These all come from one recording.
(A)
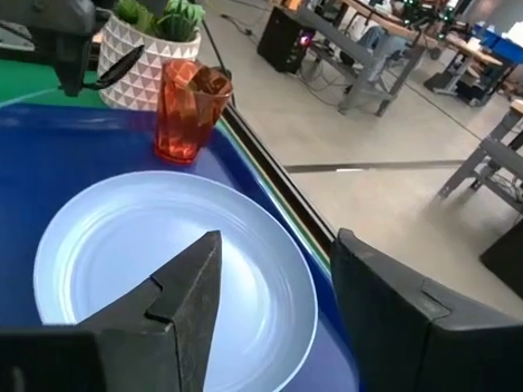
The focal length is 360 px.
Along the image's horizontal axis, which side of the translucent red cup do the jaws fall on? right
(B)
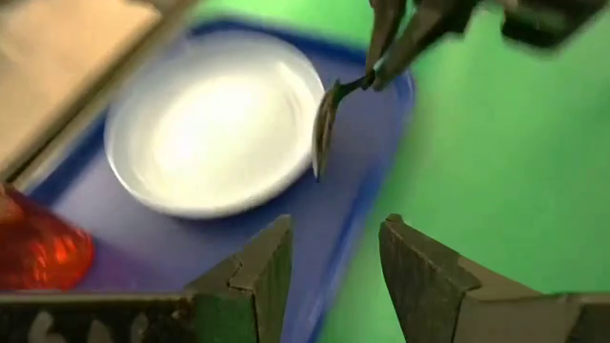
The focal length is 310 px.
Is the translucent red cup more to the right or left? left
